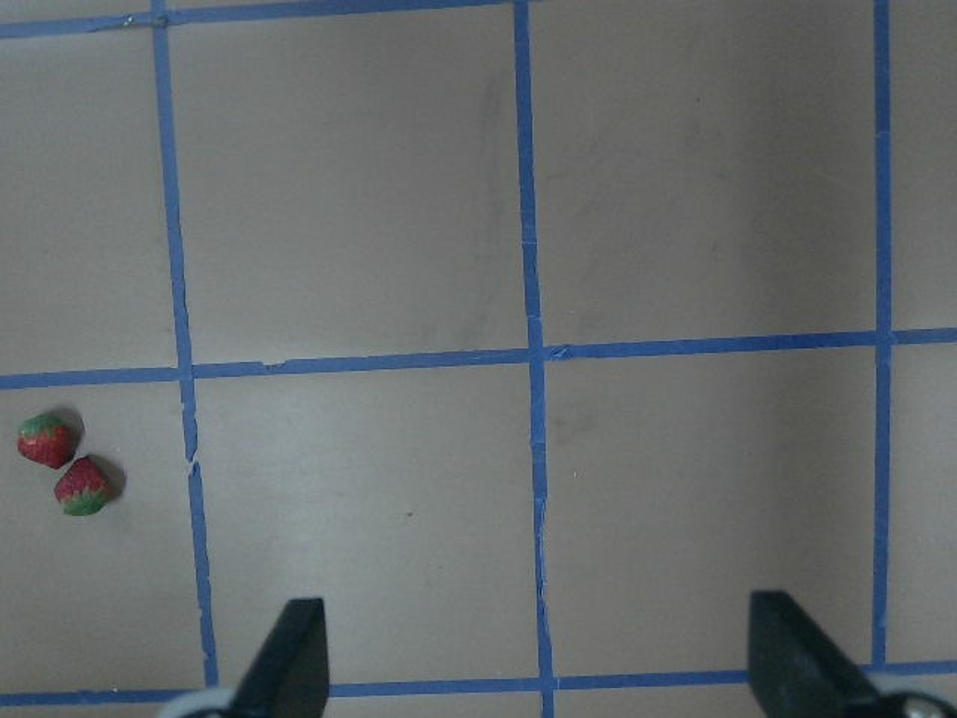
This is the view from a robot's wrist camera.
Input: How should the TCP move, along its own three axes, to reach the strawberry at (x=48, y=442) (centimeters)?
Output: left 30.6, down 2.8 and forward 30.1
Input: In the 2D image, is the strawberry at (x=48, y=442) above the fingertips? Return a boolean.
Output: True
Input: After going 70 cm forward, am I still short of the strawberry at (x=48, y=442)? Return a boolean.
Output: False
